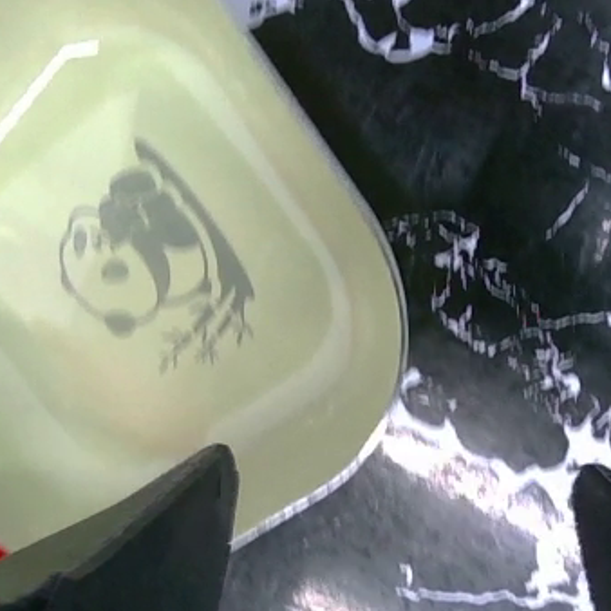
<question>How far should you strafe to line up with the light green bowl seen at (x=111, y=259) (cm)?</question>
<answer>8.2 centimetres to the left, approximately.</answer>
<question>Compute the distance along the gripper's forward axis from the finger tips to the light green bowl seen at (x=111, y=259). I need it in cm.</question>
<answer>Looks like 7.6 centimetres.</answer>
